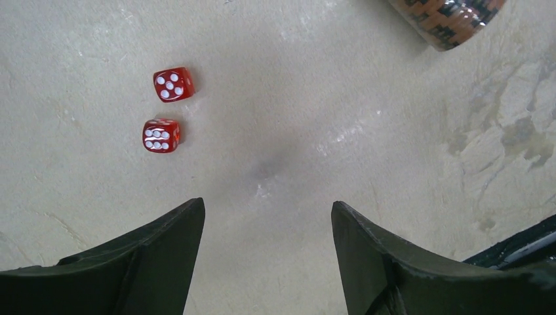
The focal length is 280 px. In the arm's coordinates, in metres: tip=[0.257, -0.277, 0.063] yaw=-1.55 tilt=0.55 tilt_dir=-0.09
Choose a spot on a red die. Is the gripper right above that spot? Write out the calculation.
Red die: pixel (174, 88)
Where the gripper would land: (265, 172)
Error right in the picture ~ -0.051 m
Error up in the picture ~ 0.058 m
Picture right, in the arm's axes = (cos(yaw), sin(yaw)) = (cos(-1.55), sin(-1.55)) = (0.021, -1.000)
Picture up, in the arm's axes = (-sin(yaw), cos(yaw)) = (1.000, 0.021)
Move = error right * picture right + error up * picture up = -0.051 * (0.021, -1.000) + 0.058 * (1.000, 0.021) = (0.057, 0.052) m
New position = tip + move = (0.257, -0.277) + (0.057, 0.052) = (0.314, -0.225) m
Distance to move = sqrt(0.057**2 + 0.052**2) = 0.077 m
Lined up (within 0.02 m)? 0.077 >= 0.02, so no
